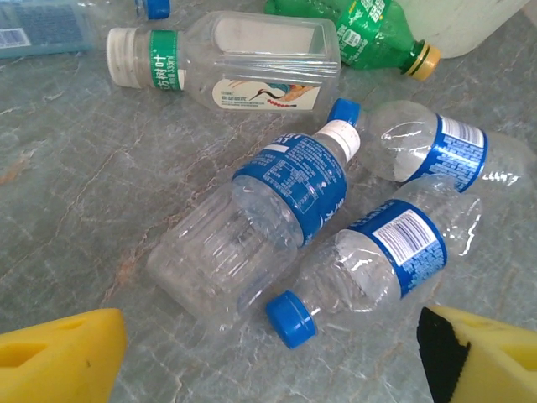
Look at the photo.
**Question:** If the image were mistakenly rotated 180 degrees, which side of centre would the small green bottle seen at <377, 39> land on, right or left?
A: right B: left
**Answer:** B

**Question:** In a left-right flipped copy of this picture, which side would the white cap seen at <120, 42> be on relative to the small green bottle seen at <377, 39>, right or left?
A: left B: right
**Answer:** B

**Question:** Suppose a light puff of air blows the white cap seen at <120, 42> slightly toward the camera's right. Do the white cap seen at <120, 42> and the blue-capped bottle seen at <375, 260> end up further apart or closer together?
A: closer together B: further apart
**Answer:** A

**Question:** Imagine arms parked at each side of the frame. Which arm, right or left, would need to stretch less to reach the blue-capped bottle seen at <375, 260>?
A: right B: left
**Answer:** A

